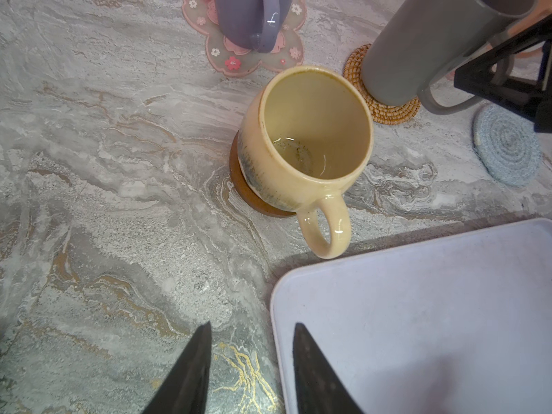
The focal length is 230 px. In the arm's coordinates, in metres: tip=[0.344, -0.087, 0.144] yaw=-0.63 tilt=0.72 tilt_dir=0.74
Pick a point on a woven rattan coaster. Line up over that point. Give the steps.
Woven rattan coaster: pixel (355, 75)
Spot straight below the gripper: (228, 293)
Offset right in the picture ≈ 0.153 m
Offset up in the picture ≈ 0.240 m
Picture right, in the arm's axes = (cos(yaw), sin(yaw)) = (cos(-0.63), sin(-0.63)) = (0.808, -0.589)
Picture up, in the arm's axes = (-sin(yaw), cos(yaw)) = (0.589, 0.808)
Move = offset right × picture right + offset up × picture up = 0.153 × (0.808, -0.589) + 0.240 × (0.589, 0.808) = (0.265, 0.104) m
New position = tip + move = (0.344, -0.087) + (0.265, 0.104) = (0.609, 0.017) m
Length of the move = √(0.265² + 0.104²) = 0.285 m
Lined up to begin with (within 0.02 m)? 0.285 ≥ 0.02, so no
